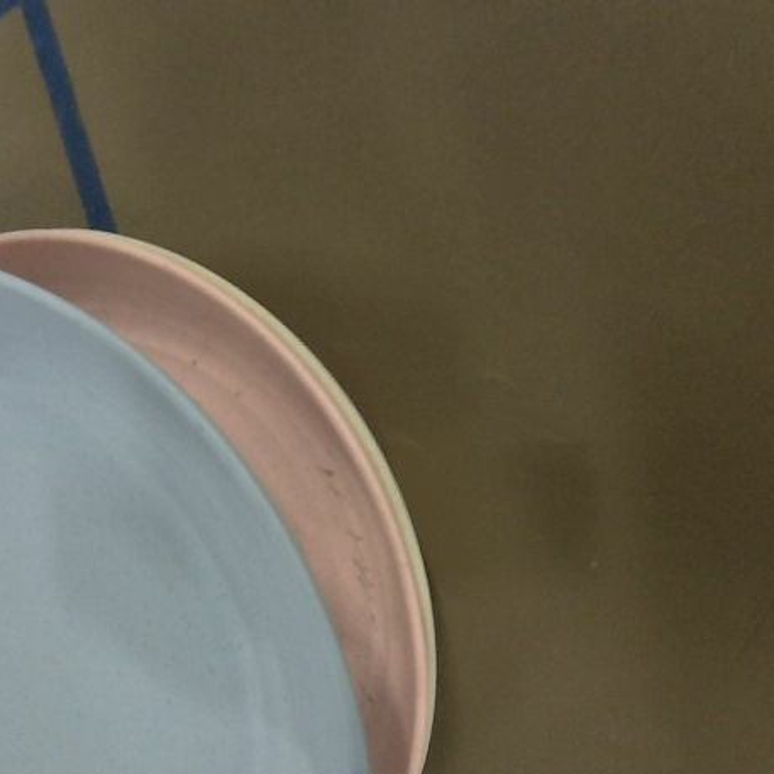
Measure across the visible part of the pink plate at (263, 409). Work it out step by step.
True span ≈ 14.9 cm
Edge pixels: (73, 230), (435, 676)
Apparent span = √((435 - 73)² + (676 - 230)²) = 574 px
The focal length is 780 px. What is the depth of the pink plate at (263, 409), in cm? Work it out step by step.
Distance = focal length · true span / apparent span = 780 · 14.9 / 574 = 20.2 cm
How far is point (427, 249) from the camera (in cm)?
20.8
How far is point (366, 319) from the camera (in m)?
0.217
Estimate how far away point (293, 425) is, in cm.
20.5
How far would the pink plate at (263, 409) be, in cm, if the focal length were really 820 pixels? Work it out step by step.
Distance = focal length · true span / apparent span = 820 · 14.9 / 574 = 21.3 cm
